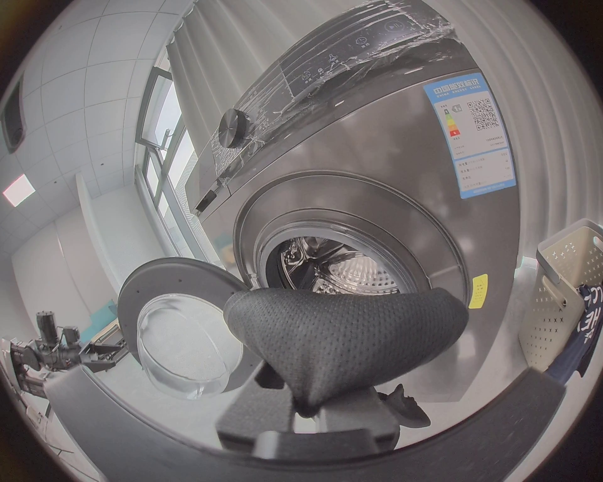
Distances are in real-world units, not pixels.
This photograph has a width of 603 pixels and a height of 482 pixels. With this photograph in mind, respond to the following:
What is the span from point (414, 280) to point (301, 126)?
241 millimetres

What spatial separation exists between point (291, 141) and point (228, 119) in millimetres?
115

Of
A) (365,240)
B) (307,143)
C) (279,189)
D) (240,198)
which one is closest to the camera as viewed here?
(307,143)

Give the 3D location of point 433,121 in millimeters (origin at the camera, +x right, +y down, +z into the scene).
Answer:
(120, -109, 102)

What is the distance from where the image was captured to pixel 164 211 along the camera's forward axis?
2.61 m

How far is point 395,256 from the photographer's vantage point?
7.39 inches

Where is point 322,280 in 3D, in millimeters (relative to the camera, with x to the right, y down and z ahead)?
(86, 170, 675)

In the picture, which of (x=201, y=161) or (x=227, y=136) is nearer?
(x=227, y=136)

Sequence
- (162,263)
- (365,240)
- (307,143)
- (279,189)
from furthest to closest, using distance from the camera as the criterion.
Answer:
(162,263), (279,189), (365,240), (307,143)

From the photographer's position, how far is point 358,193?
0.18m

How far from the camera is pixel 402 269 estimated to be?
188 millimetres

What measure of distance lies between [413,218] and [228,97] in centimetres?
114.8

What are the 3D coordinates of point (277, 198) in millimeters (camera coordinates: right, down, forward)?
(-38, -65, 245)

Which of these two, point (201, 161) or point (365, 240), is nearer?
point (365, 240)

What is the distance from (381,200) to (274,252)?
0.24 metres

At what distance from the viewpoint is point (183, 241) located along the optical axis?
245.1 centimetres

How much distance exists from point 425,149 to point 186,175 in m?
2.42

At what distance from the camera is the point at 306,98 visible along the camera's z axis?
0.14m

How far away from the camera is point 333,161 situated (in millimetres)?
172

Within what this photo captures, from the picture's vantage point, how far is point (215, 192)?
1.005ft

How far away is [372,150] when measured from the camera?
0.476 ft

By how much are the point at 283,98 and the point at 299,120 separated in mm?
36

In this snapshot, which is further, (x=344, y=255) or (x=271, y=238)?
(x=344, y=255)
